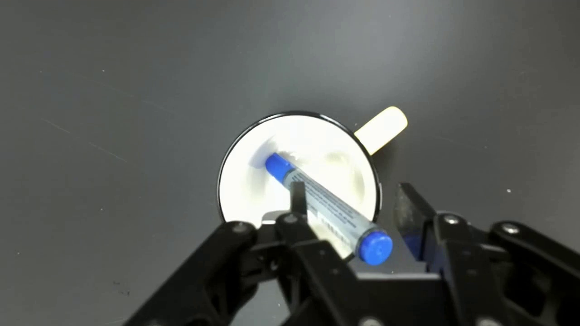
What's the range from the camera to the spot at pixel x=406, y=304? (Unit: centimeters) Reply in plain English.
From the viewpoint of this photo, the spot at pixel x=406, y=304 is 8.6 centimeters away.

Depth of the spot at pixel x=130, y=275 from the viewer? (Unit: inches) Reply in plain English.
Seen from the camera, the spot at pixel x=130, y=275 lies at a depth of 12.2 inches.

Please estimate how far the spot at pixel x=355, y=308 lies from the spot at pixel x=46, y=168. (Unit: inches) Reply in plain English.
The estimated distance from the spot at pixel x=46, y=168 to the spot at pixel x=355, y=308 is 14.0 inches.

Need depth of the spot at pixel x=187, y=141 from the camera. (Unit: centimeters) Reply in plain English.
The distance from the camera to the spot at pixel x=187, y=141 is 29.2 centimeters.

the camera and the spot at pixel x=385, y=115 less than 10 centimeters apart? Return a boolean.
false

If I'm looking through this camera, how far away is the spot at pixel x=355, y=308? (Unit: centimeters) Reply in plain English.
The distance from the camera to the spot at pixel x=355, y=308 is 7.4 centimeters.

